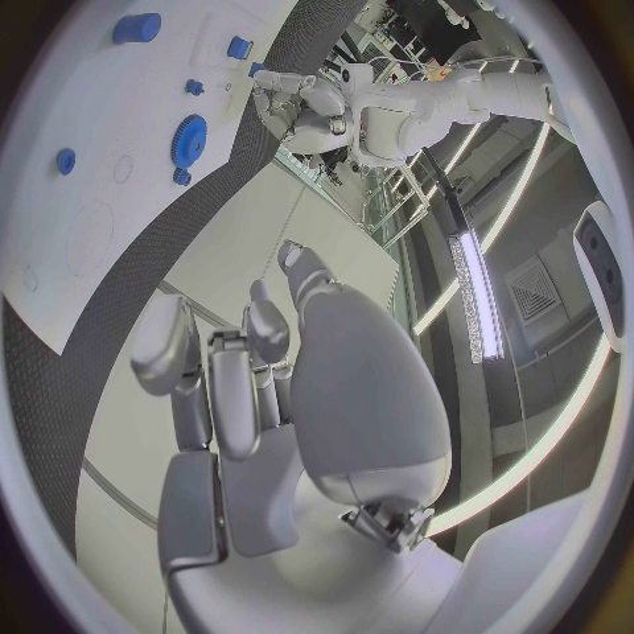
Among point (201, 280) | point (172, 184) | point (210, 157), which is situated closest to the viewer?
point (172, 184)

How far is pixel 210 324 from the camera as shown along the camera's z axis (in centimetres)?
73.3

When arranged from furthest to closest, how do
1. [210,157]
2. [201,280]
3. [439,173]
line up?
1. [201,280]
2. [439,173]
3. [210,157]

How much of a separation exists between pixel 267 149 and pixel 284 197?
32.5cm

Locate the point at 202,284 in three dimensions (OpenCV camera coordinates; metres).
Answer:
(-0.489, -0.113, 0.716)

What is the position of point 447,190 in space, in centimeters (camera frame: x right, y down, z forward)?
(48.8, -35.9, 46.6)

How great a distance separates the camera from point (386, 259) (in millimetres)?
1060

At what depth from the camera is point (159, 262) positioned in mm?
237

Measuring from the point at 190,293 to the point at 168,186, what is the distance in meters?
0.64

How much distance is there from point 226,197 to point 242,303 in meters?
0.45

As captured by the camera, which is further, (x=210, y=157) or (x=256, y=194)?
(x=256, y=194)

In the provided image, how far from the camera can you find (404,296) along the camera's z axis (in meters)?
1.91

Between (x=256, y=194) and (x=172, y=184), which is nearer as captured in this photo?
(x=172, y=184)

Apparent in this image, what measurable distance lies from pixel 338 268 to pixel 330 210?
0.26 meters

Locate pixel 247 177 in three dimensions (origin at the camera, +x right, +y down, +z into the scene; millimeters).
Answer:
(-200, -351, 479)

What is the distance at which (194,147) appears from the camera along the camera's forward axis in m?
0.16

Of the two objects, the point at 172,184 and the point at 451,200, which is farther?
the point at 451,200

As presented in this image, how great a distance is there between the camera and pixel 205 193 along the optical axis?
28.5cm

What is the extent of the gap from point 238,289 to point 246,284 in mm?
42

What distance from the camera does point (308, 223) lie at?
0.87 m

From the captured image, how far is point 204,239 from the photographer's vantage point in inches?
27.48

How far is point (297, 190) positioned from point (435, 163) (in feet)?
2.10

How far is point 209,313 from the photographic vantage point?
734mm
